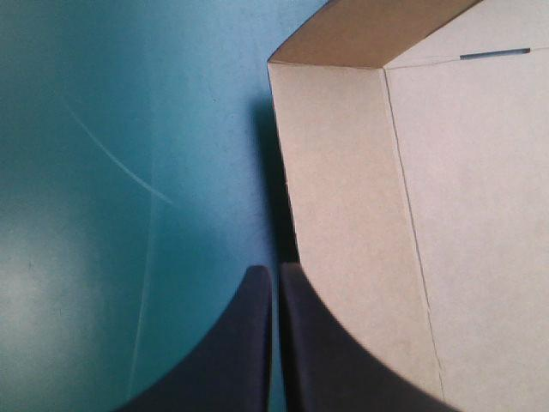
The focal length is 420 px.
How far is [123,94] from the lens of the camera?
26.5 cm

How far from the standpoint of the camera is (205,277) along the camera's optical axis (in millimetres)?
265

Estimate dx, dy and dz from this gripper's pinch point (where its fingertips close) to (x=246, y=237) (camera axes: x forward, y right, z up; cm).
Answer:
(15.2, -1.7, -0.2)

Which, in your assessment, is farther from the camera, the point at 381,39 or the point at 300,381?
the point at 381,39

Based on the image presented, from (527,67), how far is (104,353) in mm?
347

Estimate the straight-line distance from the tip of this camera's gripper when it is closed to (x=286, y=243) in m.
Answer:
0.157

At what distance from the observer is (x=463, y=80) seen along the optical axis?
30.8 centimetres

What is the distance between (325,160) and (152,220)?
114mm

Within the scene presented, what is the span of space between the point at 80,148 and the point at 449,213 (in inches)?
9.74

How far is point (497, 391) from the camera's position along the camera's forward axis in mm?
297

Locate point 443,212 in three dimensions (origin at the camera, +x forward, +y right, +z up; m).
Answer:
(0.299, 0.121, -0.019)

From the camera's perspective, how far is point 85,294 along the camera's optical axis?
0.252 meters

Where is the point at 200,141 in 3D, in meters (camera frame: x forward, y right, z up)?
(0.271, -0.045, 0.028)

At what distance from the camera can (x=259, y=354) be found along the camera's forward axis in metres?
0.075

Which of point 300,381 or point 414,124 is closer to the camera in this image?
point 300,381

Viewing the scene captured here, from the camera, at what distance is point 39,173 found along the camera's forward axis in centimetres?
25.3

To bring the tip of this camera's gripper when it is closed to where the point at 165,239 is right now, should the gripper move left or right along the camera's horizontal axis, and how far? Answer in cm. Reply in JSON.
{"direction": "left", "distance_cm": 6.7}

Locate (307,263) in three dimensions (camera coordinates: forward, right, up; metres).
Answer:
(0.256, 0.022, -0.047)

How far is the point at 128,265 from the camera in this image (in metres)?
0.257

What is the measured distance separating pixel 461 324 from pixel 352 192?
0.121m

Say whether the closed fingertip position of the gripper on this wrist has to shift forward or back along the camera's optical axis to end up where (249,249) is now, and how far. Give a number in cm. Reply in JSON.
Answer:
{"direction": "forward", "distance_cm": 15.2}

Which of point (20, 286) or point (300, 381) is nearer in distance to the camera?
point (300, 381)

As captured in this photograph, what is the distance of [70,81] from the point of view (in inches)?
10.25

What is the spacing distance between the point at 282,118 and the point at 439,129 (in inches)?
4.85

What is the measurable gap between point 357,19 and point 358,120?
8.2 cm
